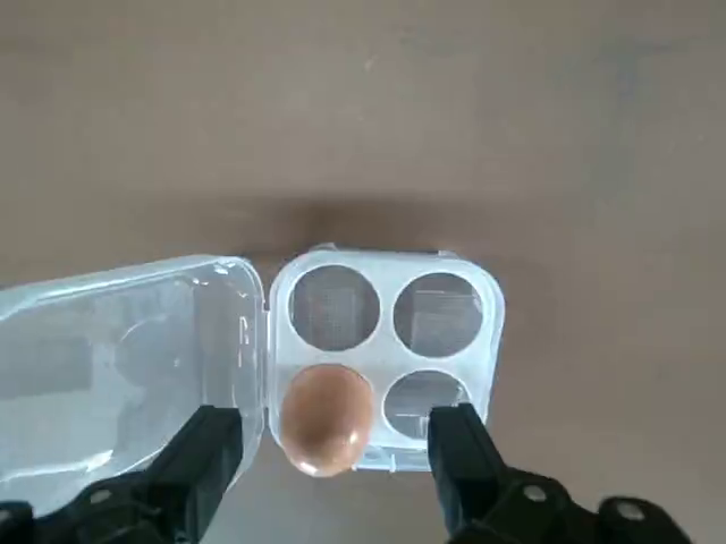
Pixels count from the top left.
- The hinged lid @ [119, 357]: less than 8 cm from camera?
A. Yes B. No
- B
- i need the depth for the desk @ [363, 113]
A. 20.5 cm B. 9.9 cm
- A
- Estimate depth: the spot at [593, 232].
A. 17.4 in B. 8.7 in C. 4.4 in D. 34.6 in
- B
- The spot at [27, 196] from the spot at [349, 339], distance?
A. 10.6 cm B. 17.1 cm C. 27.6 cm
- B
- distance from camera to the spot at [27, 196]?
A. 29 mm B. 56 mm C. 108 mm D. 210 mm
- D
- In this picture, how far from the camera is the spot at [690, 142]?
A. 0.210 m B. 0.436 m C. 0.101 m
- A
